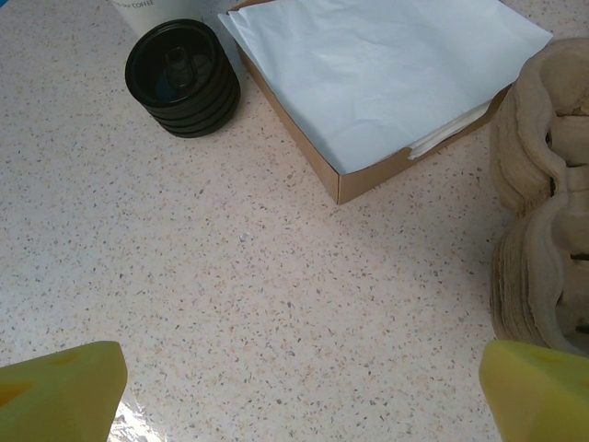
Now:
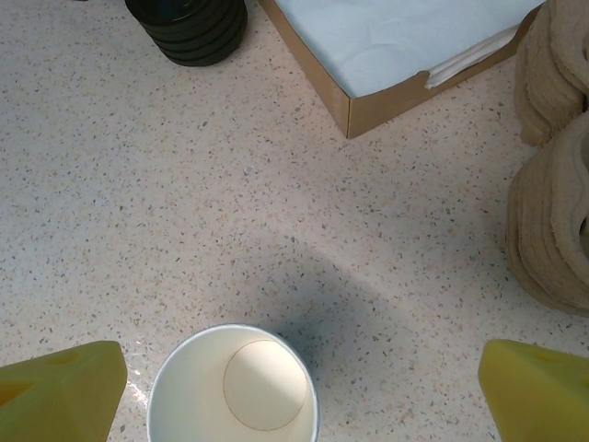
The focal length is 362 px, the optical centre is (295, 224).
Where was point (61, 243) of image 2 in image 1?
[61, 312]
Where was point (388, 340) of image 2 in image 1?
[385, 404]
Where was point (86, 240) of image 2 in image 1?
[87, 309]
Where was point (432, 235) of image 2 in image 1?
[421, 297]
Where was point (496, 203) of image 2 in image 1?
[480, 264]
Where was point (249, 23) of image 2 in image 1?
[242, 96]
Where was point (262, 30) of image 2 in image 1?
[254, 101]
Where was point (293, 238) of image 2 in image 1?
[289, 304]
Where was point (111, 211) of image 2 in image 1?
[111, 279]
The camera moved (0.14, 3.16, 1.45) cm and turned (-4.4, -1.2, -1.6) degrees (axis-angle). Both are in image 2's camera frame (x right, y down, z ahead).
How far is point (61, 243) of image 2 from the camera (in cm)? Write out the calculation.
In image 1: (61, 312)
Lens distortion: small
Without the rotation = (61, 312) rotated by (4.4, 1.2, 1.6) degrees = (73, 276)
Parallax in y = 276 - 243 = 33 px
Pixels from centre = 276 - 224 = 52 px
Depth = (focal length × move down - pixels from centre × move ahead) / parallax = (362 × 3.16 - 52 × 1.45) / 33 = (1143.92 - 75.4) / 33 = 1068.52 / 33 = 32.4 cm
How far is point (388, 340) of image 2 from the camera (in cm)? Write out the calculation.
In image 1: (385, 404)
Lens distortion: small
Without the rotation = (385, 404) rotated by (4.4, 1.2, 1.6) degrees = (385, 374)
Parallax in y = 374 - 340 = 34 px
Pixels from centre = 374 - 224 = 150 px
Depth = (focal length × move down - pixels from centre × move ahead) / parallax = (362 × 3.16 - 150 × 1.45) / 34 = (1143.92 - 217.5) / 34 = 926.42 / 34 = 27.2 cm
